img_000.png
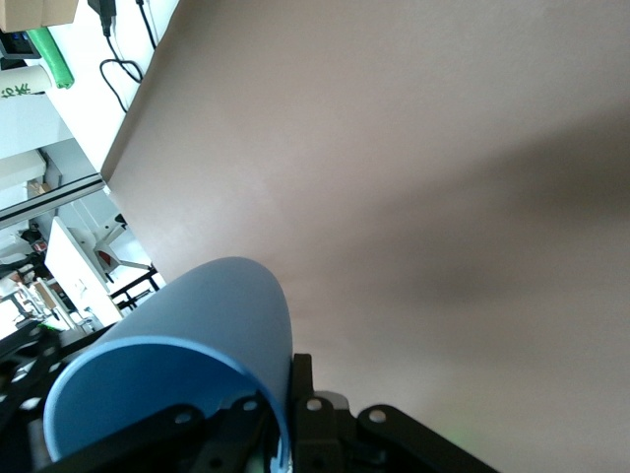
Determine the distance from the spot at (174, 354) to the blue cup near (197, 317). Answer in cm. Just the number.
7.2

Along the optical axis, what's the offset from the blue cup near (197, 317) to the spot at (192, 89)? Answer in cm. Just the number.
53.2

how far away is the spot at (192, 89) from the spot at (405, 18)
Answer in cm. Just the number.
41.3

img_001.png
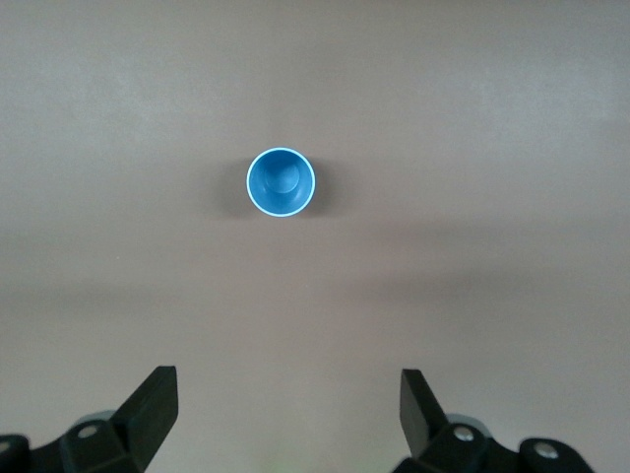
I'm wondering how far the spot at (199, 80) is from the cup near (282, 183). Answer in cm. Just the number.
17.3

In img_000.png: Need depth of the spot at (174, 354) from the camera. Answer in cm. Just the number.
17.7

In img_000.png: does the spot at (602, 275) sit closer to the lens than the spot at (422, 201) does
Yep

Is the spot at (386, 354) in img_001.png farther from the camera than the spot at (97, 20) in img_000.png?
Nope

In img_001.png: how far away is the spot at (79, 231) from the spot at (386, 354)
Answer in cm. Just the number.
49.6

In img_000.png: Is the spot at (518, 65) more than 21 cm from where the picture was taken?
Yep

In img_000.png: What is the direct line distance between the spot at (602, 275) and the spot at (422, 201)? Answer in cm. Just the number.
19.2

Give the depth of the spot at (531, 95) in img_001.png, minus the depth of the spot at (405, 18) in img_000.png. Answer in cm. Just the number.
16.0

